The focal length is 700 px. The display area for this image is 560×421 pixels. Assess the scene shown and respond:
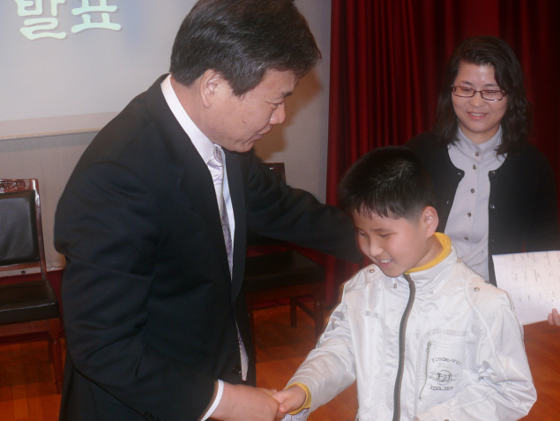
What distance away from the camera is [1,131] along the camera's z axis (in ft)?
12.3

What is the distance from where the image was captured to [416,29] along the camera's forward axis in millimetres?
4281

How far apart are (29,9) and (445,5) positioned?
2.37 m

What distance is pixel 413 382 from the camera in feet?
4.63

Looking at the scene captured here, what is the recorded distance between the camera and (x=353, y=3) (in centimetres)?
418

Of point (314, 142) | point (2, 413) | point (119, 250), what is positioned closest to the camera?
point (119, 250)

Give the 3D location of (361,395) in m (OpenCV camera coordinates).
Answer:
(0.17, 0.39, 1.47)

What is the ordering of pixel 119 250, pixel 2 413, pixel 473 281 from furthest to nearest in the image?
pixel 2 413 > pixel 473 281 > pixel 119 250

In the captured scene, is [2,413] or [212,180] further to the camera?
[2,413]

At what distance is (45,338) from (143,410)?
243cm

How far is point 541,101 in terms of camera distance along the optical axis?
14.8ft

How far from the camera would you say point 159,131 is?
1.31 m

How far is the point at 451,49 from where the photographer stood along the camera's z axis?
4.28 metres

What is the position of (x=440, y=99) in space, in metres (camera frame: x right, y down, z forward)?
(0.47, -0.33, 2.04)

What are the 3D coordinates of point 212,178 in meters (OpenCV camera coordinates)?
(-0.13, -0.06, 1.36)

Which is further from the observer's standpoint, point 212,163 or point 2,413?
point 2,413

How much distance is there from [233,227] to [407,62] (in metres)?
3.10

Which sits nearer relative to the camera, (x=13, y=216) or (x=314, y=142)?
(x=13, y=216)

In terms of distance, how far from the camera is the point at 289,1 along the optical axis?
1327 mm

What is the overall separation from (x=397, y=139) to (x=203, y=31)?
3.25 m

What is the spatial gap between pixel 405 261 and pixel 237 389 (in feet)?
1.33

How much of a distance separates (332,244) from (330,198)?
2555 mm

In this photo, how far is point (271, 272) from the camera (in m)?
3.60
